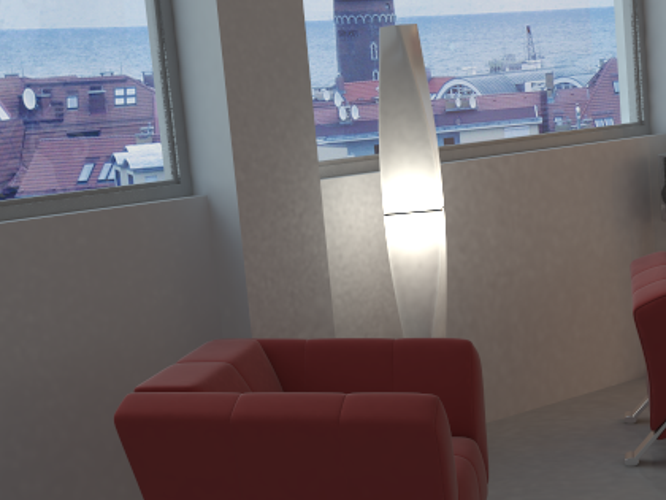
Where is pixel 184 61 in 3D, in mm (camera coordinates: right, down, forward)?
(-567, -719, 5443)

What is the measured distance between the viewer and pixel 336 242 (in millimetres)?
5852

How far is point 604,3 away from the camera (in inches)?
277

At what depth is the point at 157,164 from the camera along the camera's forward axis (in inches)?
215

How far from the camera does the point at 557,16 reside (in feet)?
22.4

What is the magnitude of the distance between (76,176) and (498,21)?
2317 mm

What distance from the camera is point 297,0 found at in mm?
5451

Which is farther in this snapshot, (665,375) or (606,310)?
(606,310)

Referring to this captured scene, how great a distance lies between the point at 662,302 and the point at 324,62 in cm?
173

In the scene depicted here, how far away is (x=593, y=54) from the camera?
700 cm

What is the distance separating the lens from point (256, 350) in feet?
15.4

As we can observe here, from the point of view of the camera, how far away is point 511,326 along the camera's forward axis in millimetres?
6500

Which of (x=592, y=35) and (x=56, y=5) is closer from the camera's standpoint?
(x=56, y=5)

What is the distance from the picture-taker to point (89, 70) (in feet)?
17.3

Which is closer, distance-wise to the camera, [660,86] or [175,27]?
[175,27]

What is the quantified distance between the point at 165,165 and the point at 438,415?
206 cm

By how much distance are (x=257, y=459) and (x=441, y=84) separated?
2.92 m

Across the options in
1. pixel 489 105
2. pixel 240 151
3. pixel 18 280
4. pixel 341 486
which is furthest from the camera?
pixel 489 105

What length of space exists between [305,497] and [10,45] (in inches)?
84.4

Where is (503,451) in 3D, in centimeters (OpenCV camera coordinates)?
(72, 85, 587)

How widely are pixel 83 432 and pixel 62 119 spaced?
115cm

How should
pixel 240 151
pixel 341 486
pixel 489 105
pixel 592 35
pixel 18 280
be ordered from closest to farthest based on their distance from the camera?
pixel 341 486, pixel 18 280, pixel 240 151, pixel 489 105, pixel 592 35

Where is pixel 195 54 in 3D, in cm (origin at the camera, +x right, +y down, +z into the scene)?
(-52, -73, 538)
